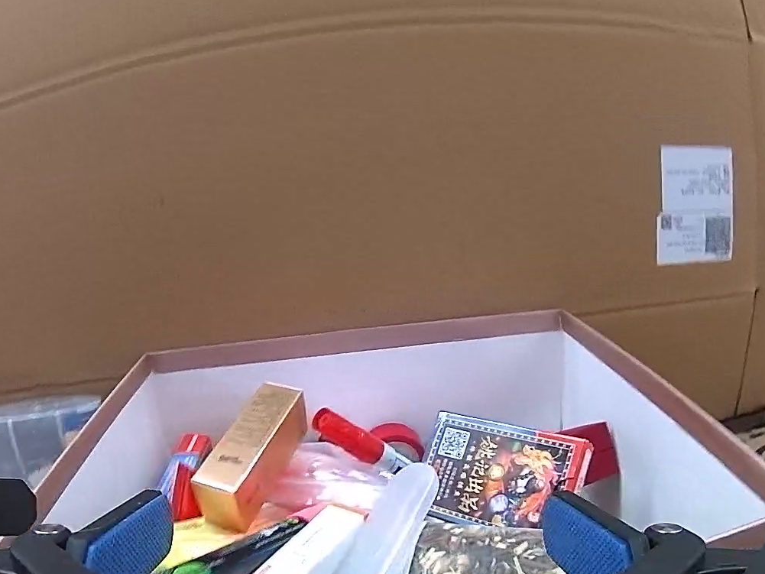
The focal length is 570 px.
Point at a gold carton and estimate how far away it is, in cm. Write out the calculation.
Position in the image: (250, 457)
Edges: (222, 436), (280, 473)
Size in pixels = √((280 - 222)² + (473 - 436)²) = 69 px
True size ≈ 3.6 cm
Depth = focal length × true size / size in pixels = 570 × 3.6 / 69 = 29.7 cm
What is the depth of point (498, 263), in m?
0.39
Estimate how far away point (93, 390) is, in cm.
39.9
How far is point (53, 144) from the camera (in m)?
0.34
